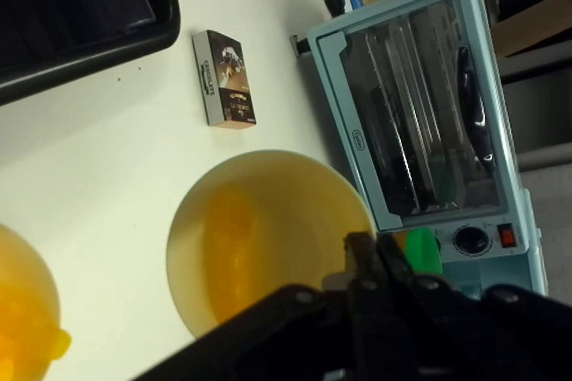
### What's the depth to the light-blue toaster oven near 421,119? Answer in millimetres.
The depth is 562 millimetres.

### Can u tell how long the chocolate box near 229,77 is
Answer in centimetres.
About 8.0 centimetres.

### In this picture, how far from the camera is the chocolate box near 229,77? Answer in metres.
Depth: 0.394 metres.

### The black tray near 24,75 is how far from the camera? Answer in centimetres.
That's 22.8 centimetres.

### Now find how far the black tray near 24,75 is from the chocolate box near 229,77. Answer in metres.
My estimate is 0.190 metres.

